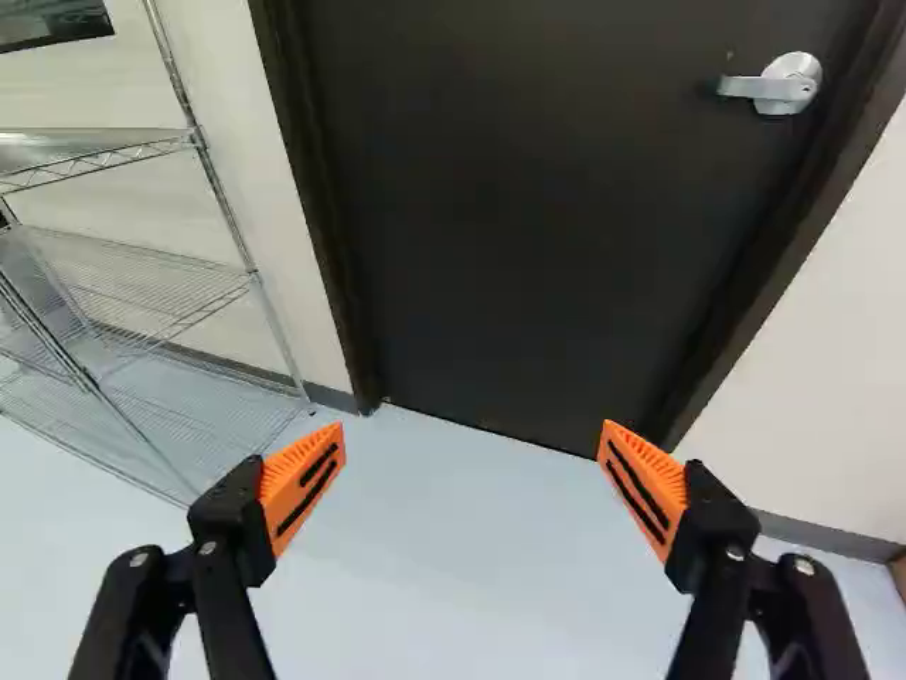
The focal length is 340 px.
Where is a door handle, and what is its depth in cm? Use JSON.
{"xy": [776, 87], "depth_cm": 44.5}
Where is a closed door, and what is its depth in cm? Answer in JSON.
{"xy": [538, 241], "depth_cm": 74.2}
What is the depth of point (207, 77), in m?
0.668
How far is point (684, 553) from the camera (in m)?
0.113
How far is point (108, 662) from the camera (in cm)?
7.4
